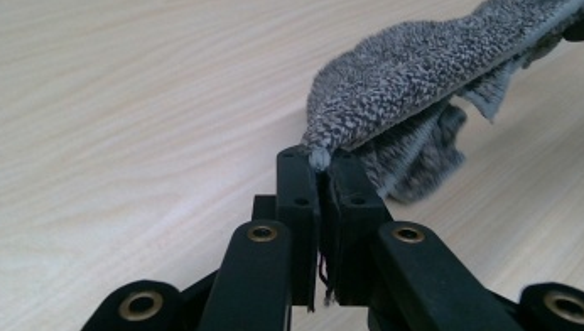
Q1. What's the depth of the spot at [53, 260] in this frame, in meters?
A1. Its depth is about 0.176 m.

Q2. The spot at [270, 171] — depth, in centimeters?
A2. Depth: 22.5 cm.

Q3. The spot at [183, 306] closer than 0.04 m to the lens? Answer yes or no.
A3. No.

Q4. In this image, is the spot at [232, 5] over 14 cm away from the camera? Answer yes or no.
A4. Yes.

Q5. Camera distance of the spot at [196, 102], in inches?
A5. That's 10.0 in.

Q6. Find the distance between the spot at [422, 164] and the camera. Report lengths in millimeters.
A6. Depth: 196 mm.

